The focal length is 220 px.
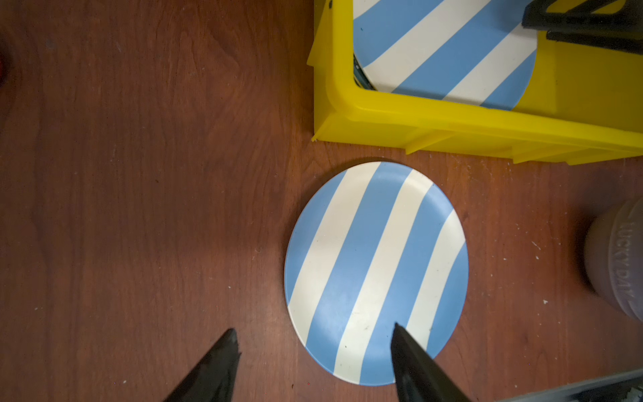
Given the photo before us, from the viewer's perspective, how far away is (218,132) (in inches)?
7.72

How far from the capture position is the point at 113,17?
179 millimetres

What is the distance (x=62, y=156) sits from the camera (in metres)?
0.167

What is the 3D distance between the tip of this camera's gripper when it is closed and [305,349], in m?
0.137

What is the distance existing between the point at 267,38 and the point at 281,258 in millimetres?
191

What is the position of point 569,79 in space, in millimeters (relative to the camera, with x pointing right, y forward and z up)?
(334, 298, 160)

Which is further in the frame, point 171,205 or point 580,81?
point 580,81

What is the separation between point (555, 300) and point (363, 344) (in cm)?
28.3

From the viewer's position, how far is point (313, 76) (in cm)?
22.1

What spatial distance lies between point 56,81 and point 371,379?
353 mm

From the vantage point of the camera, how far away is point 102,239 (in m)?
0.171

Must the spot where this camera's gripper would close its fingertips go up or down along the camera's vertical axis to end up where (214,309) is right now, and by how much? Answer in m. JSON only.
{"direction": "down", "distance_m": 0.028}

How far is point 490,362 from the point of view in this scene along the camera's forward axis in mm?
267

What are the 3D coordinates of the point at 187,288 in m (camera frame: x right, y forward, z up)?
(-0.105, 0.185, -0.061)

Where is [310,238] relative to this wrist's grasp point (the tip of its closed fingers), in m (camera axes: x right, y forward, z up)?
(-0.004, 0.117, 0.025)

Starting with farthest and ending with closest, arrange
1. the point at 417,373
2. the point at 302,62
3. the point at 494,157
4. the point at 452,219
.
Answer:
the point at 494,157 > the point at 452,219 > the point at 302,62 > the point at 417,373

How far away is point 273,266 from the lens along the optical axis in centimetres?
20.5

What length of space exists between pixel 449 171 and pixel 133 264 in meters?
0.320

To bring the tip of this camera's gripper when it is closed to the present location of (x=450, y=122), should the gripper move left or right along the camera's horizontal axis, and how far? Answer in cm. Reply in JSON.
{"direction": "right", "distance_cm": 8.3}

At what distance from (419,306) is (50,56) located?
37.5cm

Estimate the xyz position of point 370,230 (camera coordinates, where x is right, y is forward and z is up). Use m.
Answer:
(0.055, 0.228, -0.020)

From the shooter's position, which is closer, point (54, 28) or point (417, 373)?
point (417, 373)

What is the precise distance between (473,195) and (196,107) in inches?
12.08

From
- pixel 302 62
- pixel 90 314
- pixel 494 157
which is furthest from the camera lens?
pixel 494 157

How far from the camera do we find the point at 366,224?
8.93 inches

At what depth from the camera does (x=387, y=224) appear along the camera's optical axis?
0.233m

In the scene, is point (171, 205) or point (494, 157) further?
point (494, 157)
